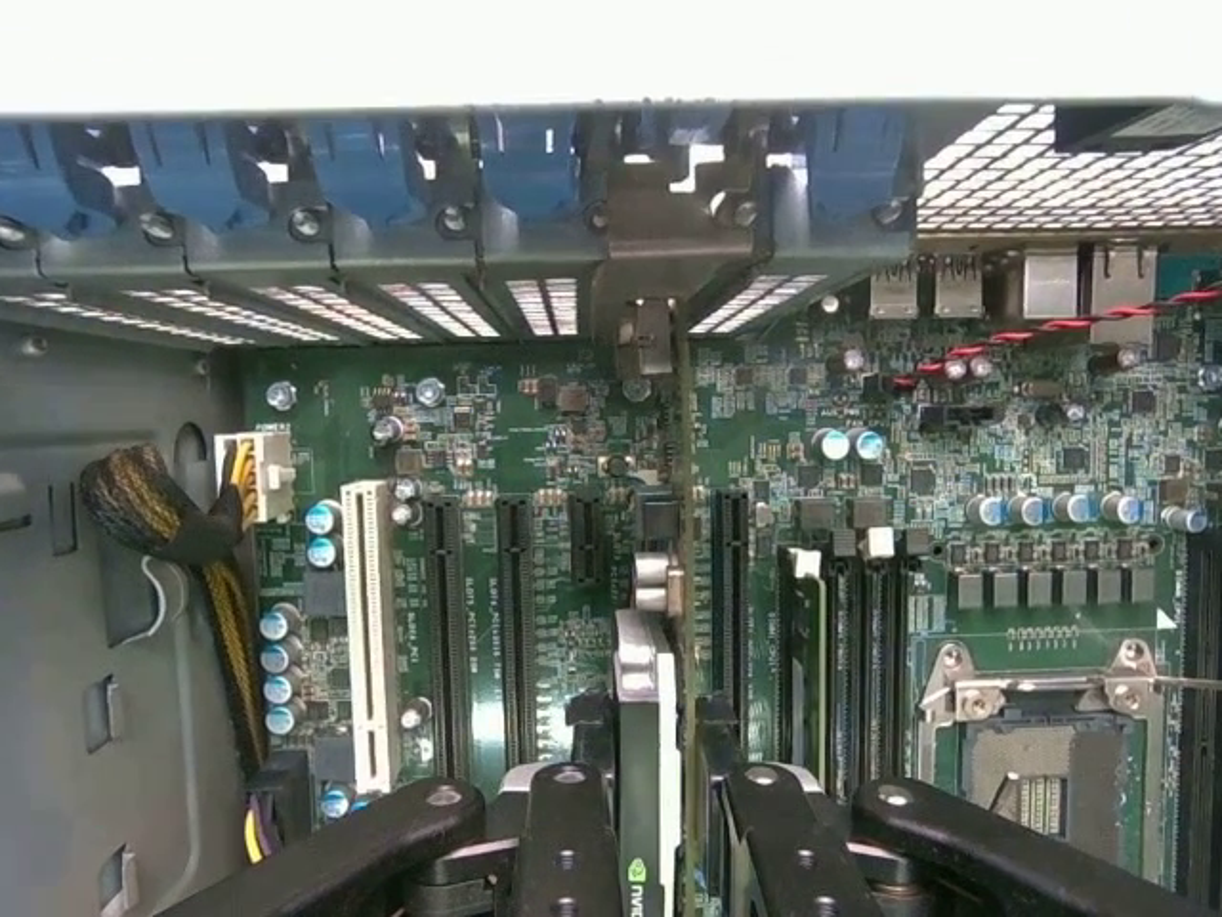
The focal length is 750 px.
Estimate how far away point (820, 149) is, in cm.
9.3
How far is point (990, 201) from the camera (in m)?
0.154
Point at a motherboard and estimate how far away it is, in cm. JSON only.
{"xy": [940, 583], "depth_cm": 22.1}
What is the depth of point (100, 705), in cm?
15.7
